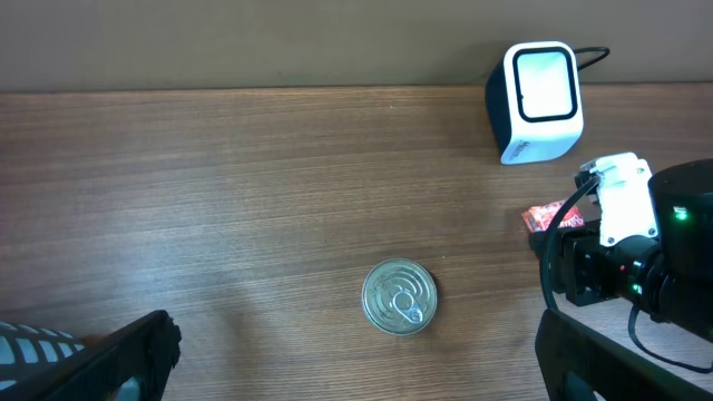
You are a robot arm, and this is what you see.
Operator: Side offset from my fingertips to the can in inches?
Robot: 1.7 inches right
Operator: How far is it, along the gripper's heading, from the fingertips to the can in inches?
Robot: around 8.3 inches
